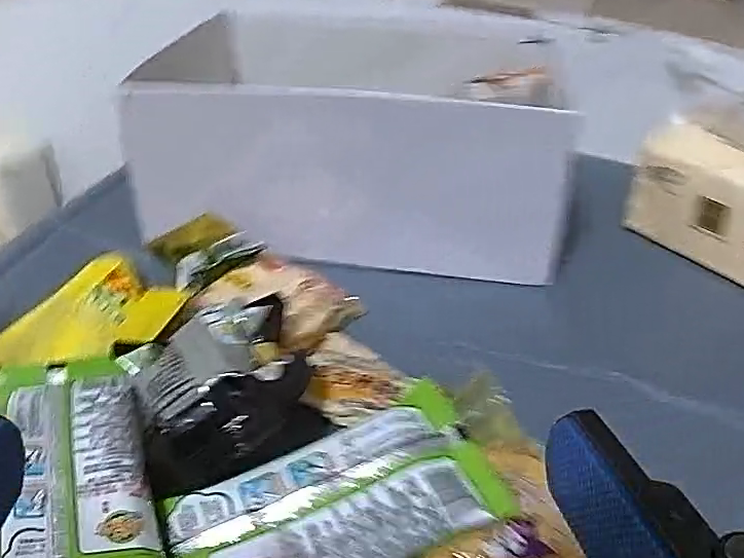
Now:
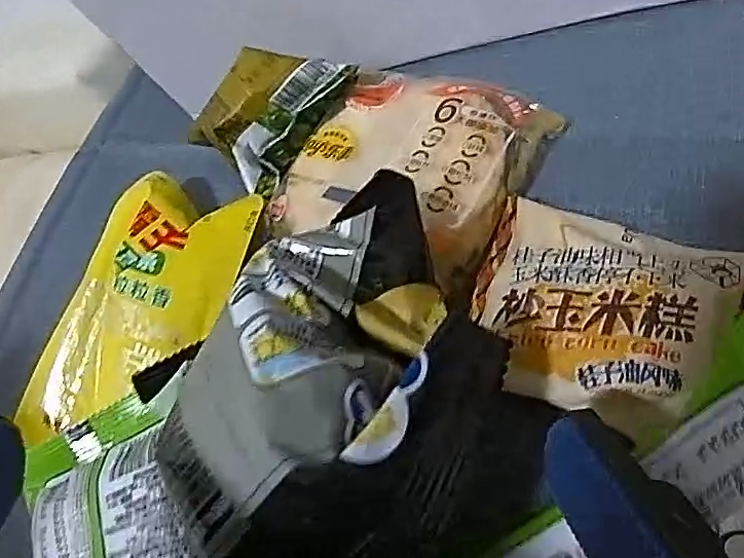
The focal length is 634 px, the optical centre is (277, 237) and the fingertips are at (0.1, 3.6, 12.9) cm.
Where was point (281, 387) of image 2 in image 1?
[231, 345]
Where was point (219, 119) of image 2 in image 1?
[176, 243]
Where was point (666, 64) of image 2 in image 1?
[425, 301]
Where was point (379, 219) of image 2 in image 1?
[271, 312]
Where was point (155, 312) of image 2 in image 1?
[115, 324]
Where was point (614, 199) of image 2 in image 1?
[377, 346]
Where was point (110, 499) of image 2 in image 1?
[80, 399]
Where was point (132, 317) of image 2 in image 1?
[99, 321]
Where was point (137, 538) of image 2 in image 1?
[97, 419]
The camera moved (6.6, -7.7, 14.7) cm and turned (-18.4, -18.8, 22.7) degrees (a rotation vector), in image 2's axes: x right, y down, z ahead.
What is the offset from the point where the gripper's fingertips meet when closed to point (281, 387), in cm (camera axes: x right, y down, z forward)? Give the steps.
In image 1: (231, 345)
Lens distortion: small
Without the rotation = (231, 345) rotated by (18.4, 18.8, -22.7) degrees = (445, 110)
Parallax in y = 110 - 387 = -277 px
Pixels from centre = 110 - 237 = -127 px
Depth = (focal length * move down - pixels from centre * move ahead) / parallax = (634 * (-7.7) - (-127) * 14.7) / (-277) = (-4881.8 - (-1866.9)) / (-277) = -3014.9 / (-277) = 10.9 cm
Right of the camera = (x - centre x) * depth / focal length = (281 - 277) * 10.9 / 634 = 0.1 cm
Down from the camera = (y - centre y) * depth / focal length = (387 - 237) * 10.9 / 634 = 2.6 cm
From the fingertips = (right, down, depth) - fingertips = (0.1, 2.6, 10.9) - (0.1, 3.6, 12.9) = (0.0, -1.0, -2.0) cm
Would the fingertips close on that exact spot? maybe
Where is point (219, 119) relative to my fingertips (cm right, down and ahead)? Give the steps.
In image 1: (176, 243)
Lens distortion: small
Without the rotation = (176, 243) rotated by (18.4, 18.8, -22.7) degrees = (351, 35)
Parallax in x = 351 - 219 = 132 px
Pixels from centre = 351 - 277 = 74 px
Depth = (focal length * move right - pixels from centre * move ahead) / parallax = (634 * 6.6 - 74 * 14.7) / 132 = (4184.4 - 1087.8) / 132 = 3096.6 / 132 = 23.5 cm
Right of the camera = (x - centre x) * depth / focal length = (219 - 277) * 23.5 / 634 = -2.1 cm
Down from the camera = (y - centre y) * depth / focal length = (119 - 237) * 23.5 / 634 = -4.4 cm
From the fingertips = (right, down, depth) - fingertips = (-2.1, -4.4, 23.5) - (0.1, 3.6, 12.9) = (-2.2, -8.0, 10.6) cm
Would the fingertips close on that exact spot? no
